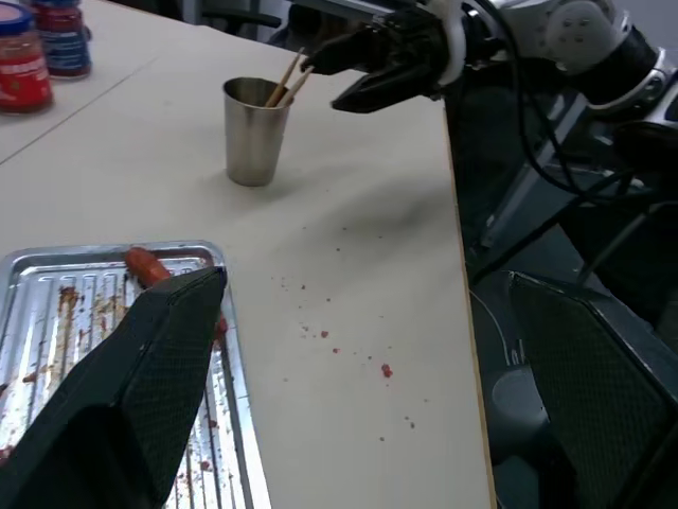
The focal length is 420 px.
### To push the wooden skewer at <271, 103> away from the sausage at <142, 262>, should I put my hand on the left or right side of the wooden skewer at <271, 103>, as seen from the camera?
left

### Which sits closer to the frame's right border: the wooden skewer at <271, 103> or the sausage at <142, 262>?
the wooden skewer

